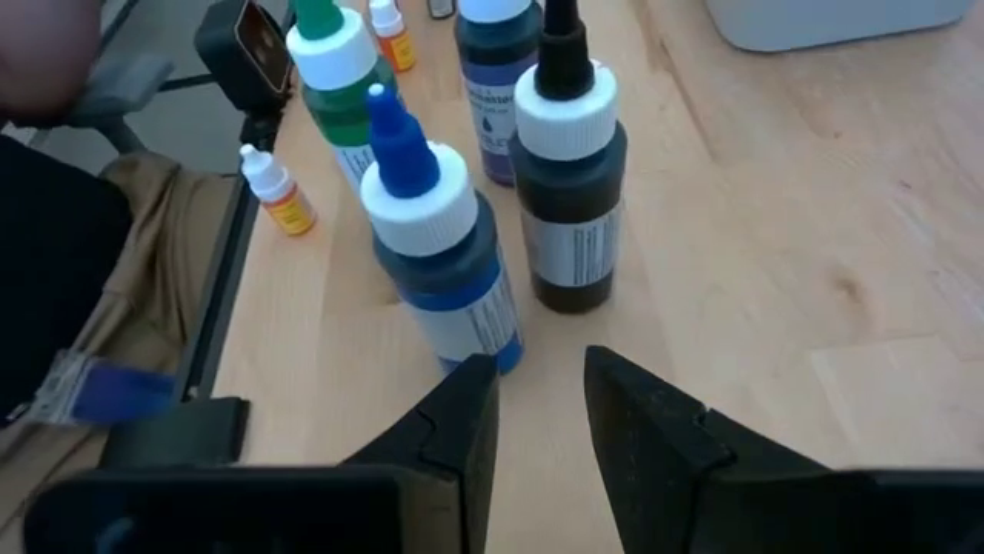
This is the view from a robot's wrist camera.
Distance from the claw tips to the black-capped bottle at 569,177 is estimated at 5.6 centimetres.
The blue-capped bottle at 432,246 sits 3.8 centimetres from the gripper's fingertips.
